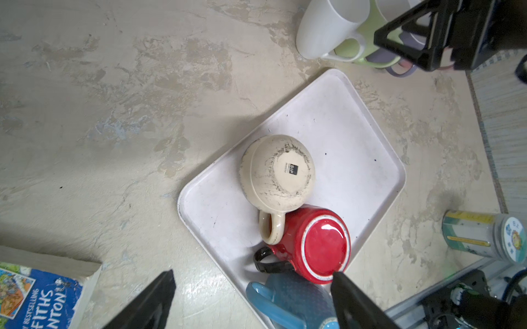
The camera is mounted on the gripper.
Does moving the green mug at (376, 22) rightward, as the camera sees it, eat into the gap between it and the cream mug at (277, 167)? no
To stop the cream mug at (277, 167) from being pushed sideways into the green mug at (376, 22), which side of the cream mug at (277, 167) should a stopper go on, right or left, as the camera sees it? right
